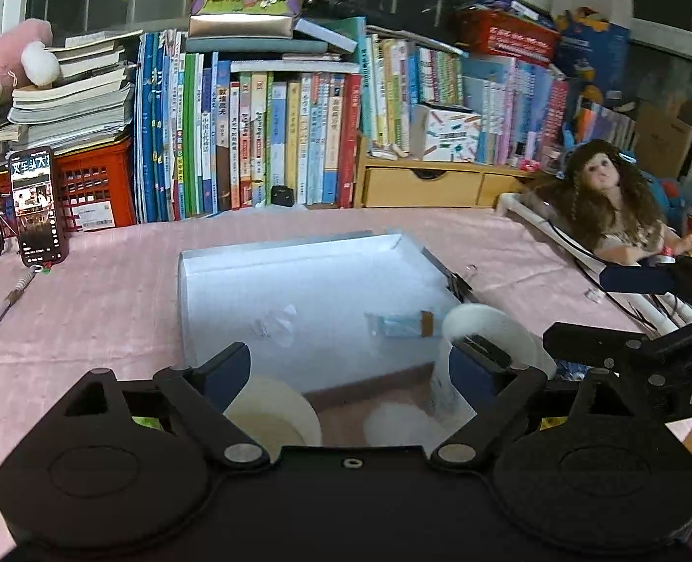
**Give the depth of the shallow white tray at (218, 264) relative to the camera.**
The estimated depth of the shallow white tray at (218, 264) from the camera is 411 mm.

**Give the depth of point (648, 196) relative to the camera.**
The estimated depth of point (648, 196) from the camera is 438 mm.

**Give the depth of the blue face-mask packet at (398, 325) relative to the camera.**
The estimated depth of the blue face-mask packet at (398, 325) from the camera is 356 mm.

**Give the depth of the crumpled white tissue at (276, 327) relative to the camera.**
The estimated depth of the crumpled white tissue at (276, 327) from the camera is 350 mm.

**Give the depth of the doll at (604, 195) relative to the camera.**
The estimated depth of the doll at (604, 195) from the camera is 479 mm.

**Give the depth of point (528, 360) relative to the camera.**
The estimated depth of point (528, 360) from the camera is 234 mm.

